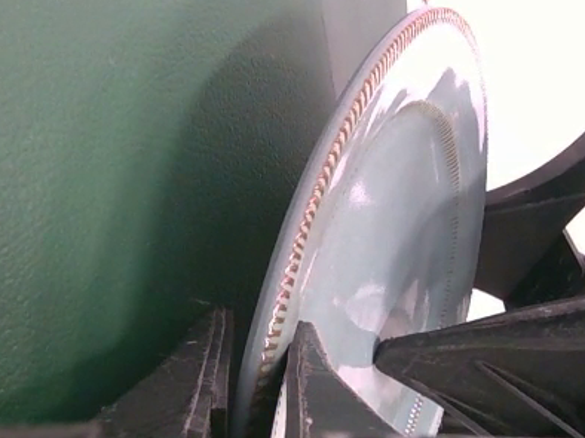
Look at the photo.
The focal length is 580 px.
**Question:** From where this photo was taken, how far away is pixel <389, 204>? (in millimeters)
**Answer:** 198 mm

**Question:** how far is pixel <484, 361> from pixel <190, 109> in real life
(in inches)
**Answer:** 5.6 in

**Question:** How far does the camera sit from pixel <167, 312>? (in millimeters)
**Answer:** 129 mm

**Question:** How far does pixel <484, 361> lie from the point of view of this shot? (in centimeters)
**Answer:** 21.1 cm

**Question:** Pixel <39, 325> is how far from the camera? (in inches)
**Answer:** 3.7 in

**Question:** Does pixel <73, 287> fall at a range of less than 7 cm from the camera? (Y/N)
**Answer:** N

